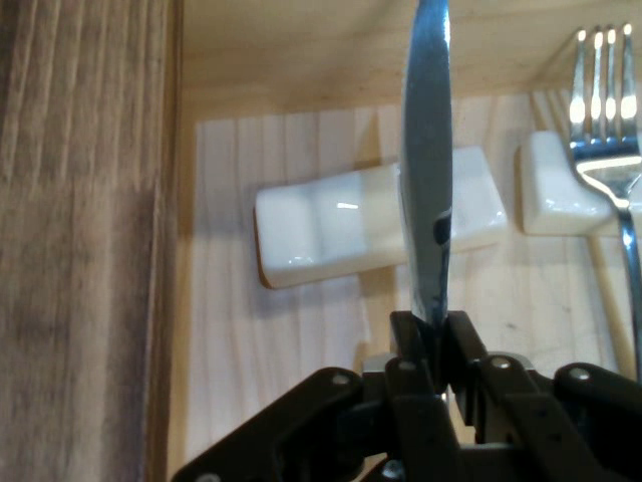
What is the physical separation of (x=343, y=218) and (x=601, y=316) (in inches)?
4.51

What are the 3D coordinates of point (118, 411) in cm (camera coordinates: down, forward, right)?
(4.3, 15.4, -5.1)

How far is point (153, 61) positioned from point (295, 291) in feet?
0.40

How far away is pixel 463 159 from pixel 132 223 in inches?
5.99

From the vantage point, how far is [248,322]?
27.1 cm

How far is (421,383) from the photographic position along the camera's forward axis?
0.427 feet

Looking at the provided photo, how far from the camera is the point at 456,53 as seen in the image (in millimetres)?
260

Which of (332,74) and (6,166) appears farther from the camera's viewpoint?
(332,74)

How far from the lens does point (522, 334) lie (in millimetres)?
256

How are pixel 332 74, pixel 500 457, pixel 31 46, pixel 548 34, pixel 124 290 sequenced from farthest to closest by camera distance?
1. pixel 332 74
2. pixel 548 34
3. pixel 31 46
4. pixel 124 290
5. pixel 500 457

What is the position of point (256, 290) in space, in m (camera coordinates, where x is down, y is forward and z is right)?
(0.023, 0.275, -0.030)

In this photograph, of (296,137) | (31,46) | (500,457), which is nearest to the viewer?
(500,457)

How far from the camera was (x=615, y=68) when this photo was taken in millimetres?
252

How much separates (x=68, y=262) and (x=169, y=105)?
0.182ft

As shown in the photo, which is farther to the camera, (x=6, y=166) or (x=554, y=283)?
(x=554, y=283)

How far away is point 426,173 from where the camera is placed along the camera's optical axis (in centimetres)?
15.3

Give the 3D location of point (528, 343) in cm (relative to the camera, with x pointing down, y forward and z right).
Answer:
(4.3, 25.5, 8.6)

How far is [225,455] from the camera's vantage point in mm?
106

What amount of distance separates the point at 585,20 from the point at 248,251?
17.1cm

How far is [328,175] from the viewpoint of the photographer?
28.9 cm

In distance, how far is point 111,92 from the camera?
7.29 inches

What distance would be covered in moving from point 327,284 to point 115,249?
12.1 cm

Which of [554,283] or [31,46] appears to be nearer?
[31,46]
